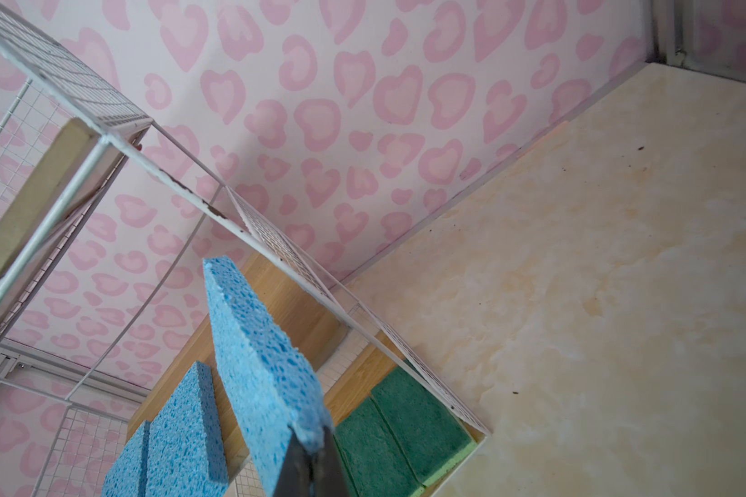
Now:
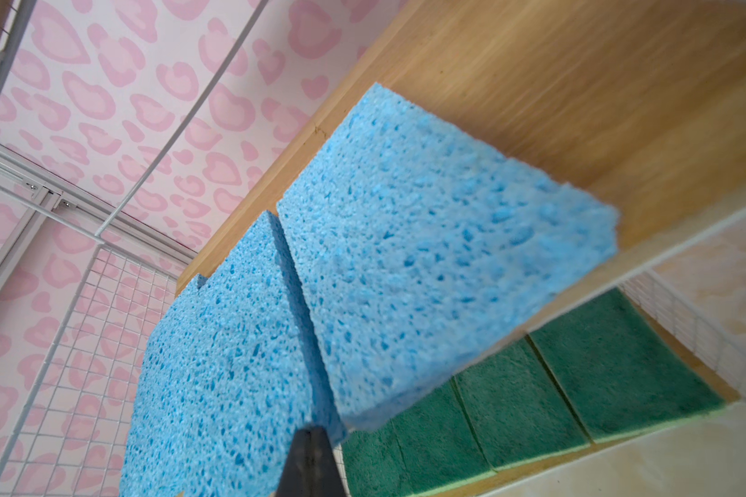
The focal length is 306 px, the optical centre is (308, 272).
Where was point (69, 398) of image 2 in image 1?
out of view
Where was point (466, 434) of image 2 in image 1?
out of view
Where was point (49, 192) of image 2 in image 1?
[7, 358]
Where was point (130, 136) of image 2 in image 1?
[89, 302]
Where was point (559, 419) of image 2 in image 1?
[403, 474]
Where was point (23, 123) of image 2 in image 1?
out of view
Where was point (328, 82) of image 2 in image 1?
[243, 252]
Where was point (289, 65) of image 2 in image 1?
[214, 245]
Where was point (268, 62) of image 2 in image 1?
[199, 245]
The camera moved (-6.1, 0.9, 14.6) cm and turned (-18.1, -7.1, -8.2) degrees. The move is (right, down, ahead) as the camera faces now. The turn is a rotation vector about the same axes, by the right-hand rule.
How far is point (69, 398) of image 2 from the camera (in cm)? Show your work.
Match in image 1: out of view, so can't triangulate
Estimated depth ≈ 57.1 cm
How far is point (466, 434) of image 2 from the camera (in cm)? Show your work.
Match in image 1: out of view, so can't triangulate
Estimated depth ≈ 26.4 cm
